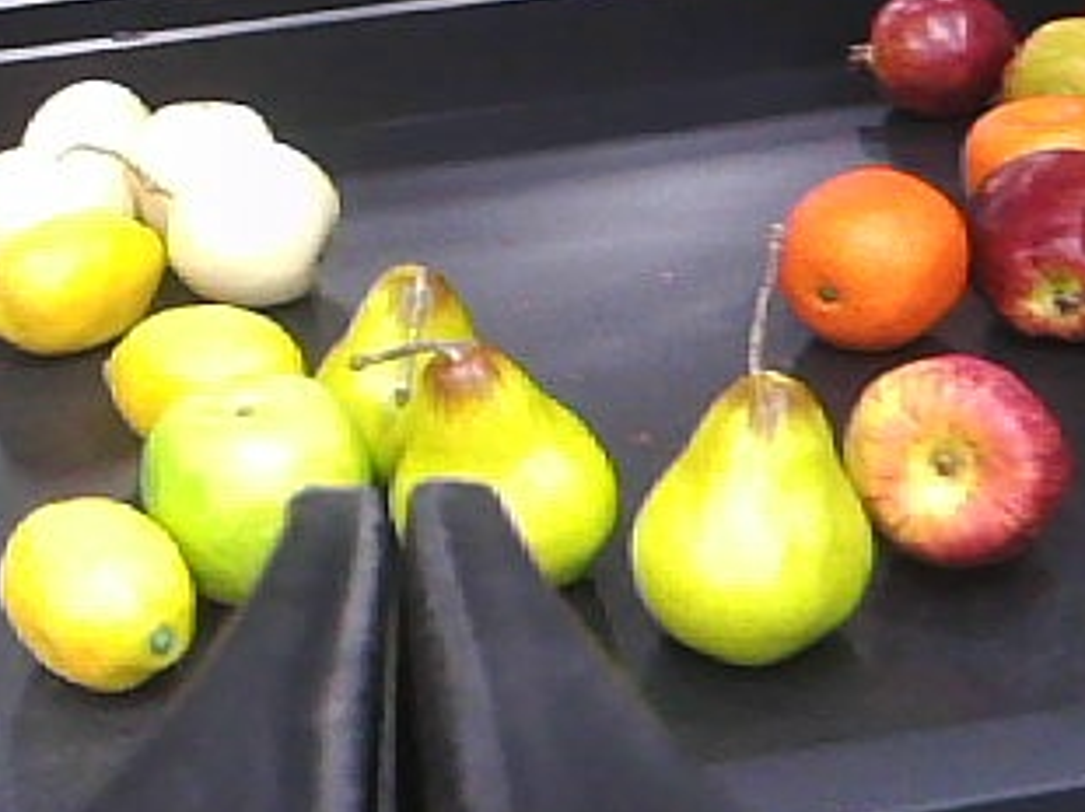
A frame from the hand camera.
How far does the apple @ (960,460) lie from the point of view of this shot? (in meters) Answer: 0.556 meters
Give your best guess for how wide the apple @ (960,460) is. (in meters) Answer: 0.067 meters
